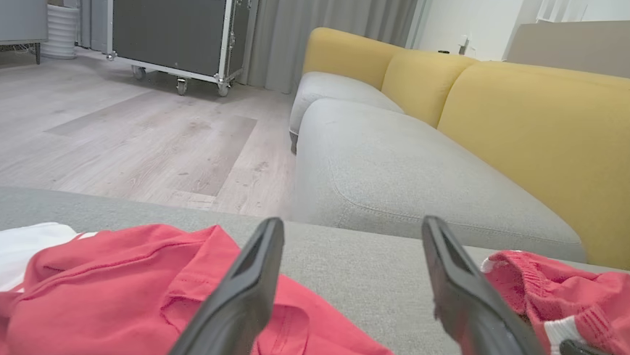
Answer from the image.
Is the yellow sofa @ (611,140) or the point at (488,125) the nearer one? The yellow sofa @ (611,140)
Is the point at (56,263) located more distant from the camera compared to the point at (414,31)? No
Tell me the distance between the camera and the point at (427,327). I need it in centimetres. Around 25.9 cm
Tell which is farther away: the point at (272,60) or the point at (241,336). The point at (272,60)
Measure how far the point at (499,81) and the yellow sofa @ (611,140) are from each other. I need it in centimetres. Around 56.1 cm
